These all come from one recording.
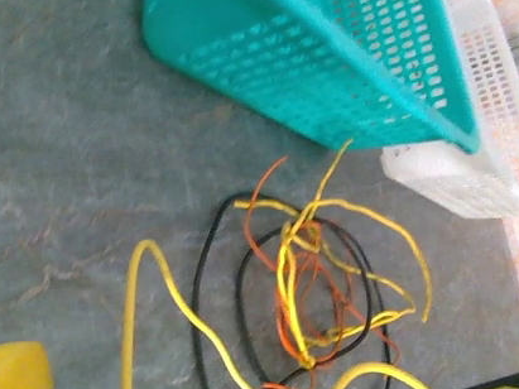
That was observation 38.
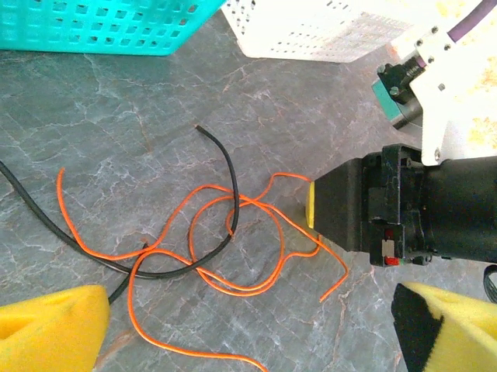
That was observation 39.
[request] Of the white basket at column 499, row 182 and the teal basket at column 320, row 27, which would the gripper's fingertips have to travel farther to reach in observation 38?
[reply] white basket
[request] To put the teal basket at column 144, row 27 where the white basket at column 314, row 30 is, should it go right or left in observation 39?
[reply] right
